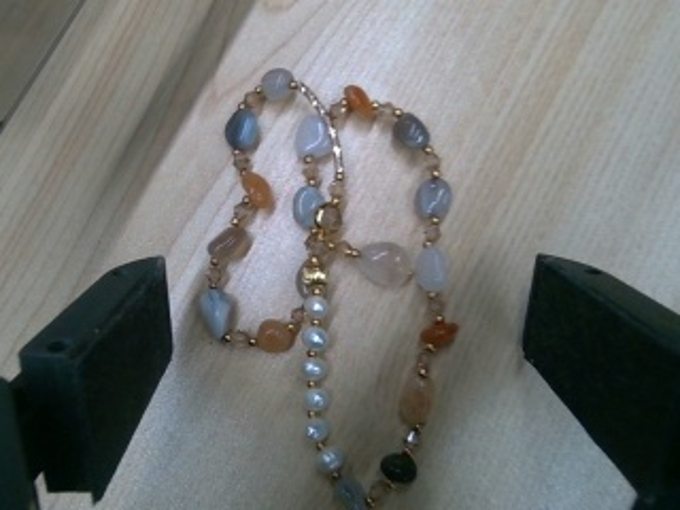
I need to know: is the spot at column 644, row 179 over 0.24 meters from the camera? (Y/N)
N

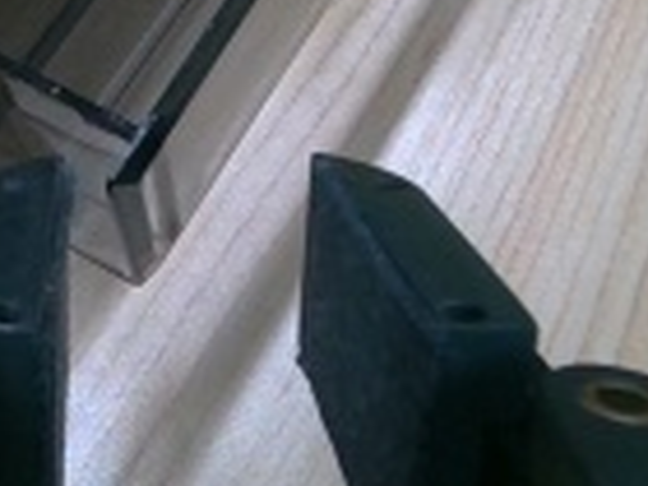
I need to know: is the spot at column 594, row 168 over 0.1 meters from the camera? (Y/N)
Y

